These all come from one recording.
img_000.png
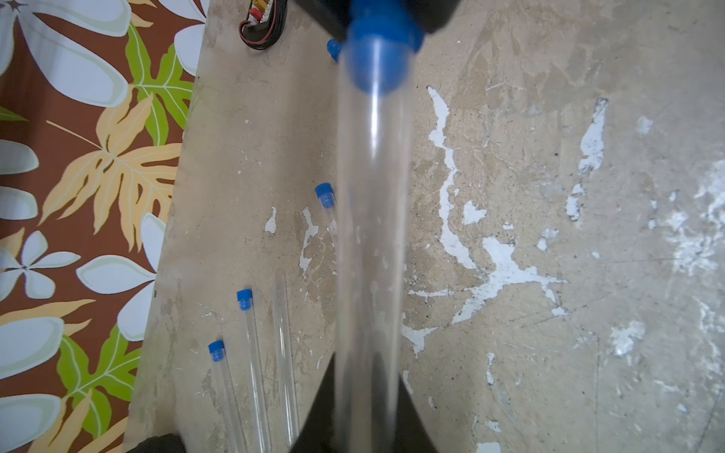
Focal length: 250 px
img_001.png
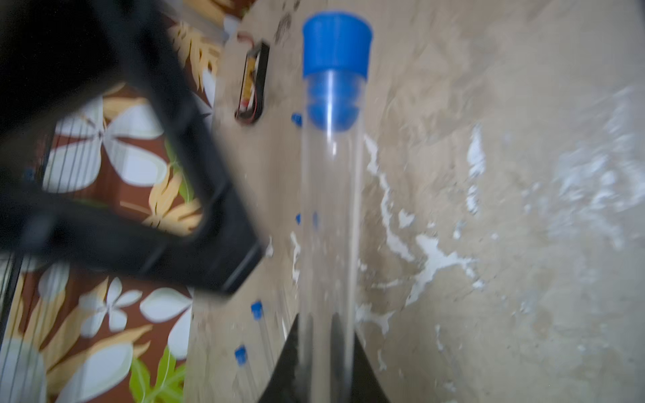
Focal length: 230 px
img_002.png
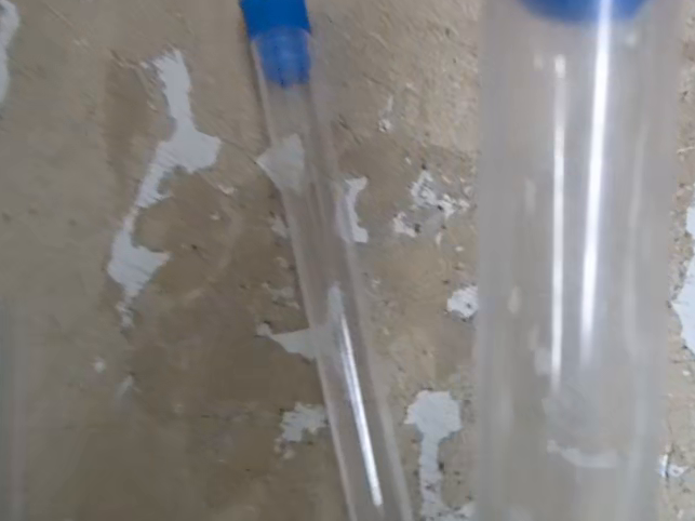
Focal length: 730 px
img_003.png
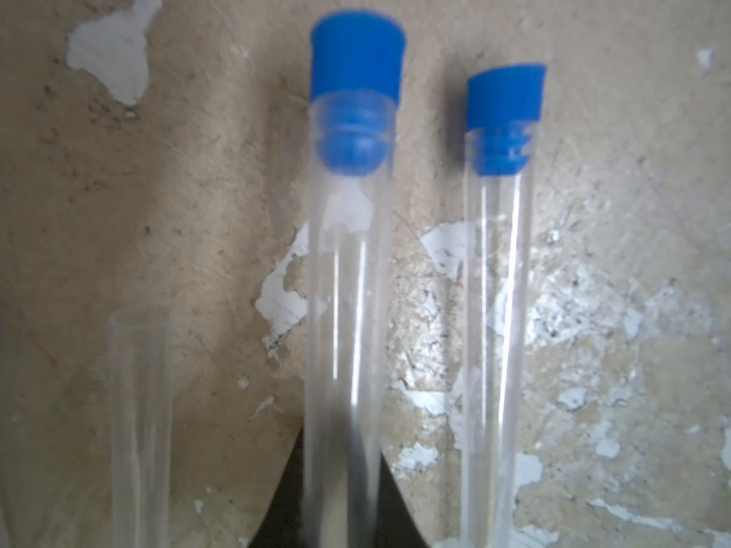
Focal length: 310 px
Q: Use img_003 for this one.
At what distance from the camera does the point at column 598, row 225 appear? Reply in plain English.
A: The point at column 598, row 225 lies at roughly 0.091 m from the camera.
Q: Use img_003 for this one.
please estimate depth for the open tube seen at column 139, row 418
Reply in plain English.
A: From the lens, the open tube seen at column 139, row 418 is about 0.090 m away.
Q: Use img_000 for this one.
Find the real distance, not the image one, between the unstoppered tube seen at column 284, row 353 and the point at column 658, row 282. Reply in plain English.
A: The 3D distance between the unstoppered tube seen at column 284, row 353 and the point at column 658, row 282 comes to 0.285 m.
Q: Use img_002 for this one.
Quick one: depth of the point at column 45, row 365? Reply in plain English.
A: The distance from the camera to the point at column 45, row 365 is 0.226 m.
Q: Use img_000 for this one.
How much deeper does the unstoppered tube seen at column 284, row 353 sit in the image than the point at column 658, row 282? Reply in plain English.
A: Subtracting the depth of the point at column 658, row 282 from that of the unstoppered tube seen at column 284, row 353 gives 0.138 m.
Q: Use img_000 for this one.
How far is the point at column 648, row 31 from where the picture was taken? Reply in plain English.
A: Seen from the camera, the point at column 648, row 31 lies at a depth of 0.142 m.
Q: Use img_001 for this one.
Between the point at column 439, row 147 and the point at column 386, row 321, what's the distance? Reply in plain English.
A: From the point at column 439, row 147 to the point at column 386, row 321 it is 0.159 m.
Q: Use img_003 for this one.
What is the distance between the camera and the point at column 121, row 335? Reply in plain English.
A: The point at column 121, row 335 sits 0.084 m from the camera.
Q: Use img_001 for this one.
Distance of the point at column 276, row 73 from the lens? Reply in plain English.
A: The picture puts the point at column 276, row 73 at a depth of 0.424 m.
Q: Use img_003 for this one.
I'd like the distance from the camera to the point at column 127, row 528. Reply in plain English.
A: The range from the camera to the point at column 127, row 528 is 0.098 m.
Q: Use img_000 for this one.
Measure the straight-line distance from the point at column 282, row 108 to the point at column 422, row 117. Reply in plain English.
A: As the crow flies, the point at column 282, row 108 to the point at column 422, row 117 is 0.198 m.
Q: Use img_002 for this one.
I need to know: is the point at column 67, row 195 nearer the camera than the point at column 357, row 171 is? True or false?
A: false
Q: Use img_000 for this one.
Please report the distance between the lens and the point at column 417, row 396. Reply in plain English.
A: The depth of the point at column 417, row 396 is 0.185 m.
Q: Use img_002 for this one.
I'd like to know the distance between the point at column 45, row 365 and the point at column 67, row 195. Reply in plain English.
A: The segment joining the point at column 45, row 365 and the point at column 67, row 195 has a length of 0.044 m.
